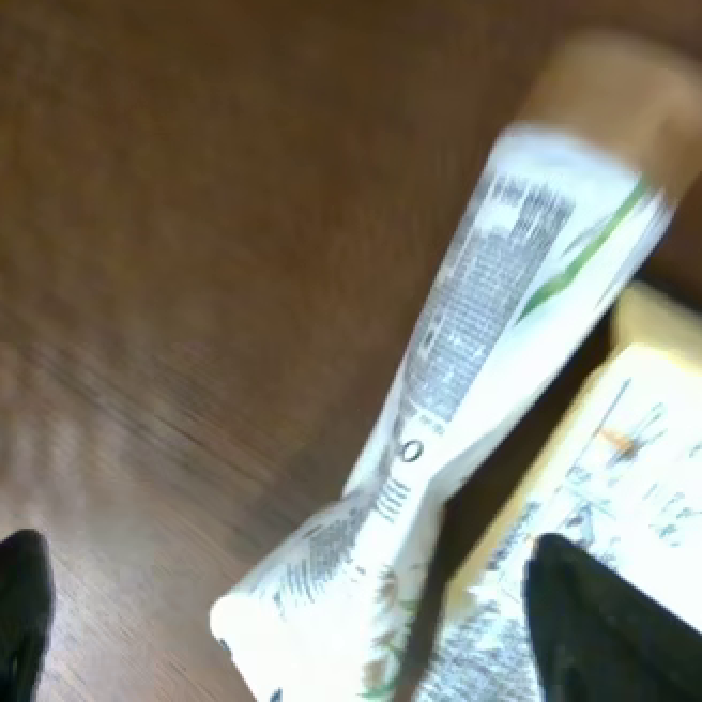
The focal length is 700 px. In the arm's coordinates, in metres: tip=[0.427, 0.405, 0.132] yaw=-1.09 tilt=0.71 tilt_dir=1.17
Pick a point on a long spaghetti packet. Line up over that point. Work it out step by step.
Long spaghetti packet: pixel (606, 144)
Where the gripper would land: (465, 482)
Offset right in the picture ~ 0.037 m
Offset up in the picture ~ 0.083 m
Picture right, in the arm's axes = (cos(yaw), sin(yaw)) = (cos(-1.09), sin(-1.09)) = (0.462, -0.887)
Picture up, in the arm's axes = (-sin(yaw), cos(yaw)) = (0.887, 0.462)
Move = offset right * picture right + offset up * picture up = 0.037 * (0.462, -0.887) + 0.083 * (0.887, 0.462) = (0.091, 0.006) m
Target = tip + move = (0.427, 0.405) + (0.091, 0.006) = (0.518, 0.411) m
Length of the move = sqrt(0.091**2 + 0.006**2) = 0.091 m
Lined up already (within 0.02 m)? 0.091 >= 0.02, so no
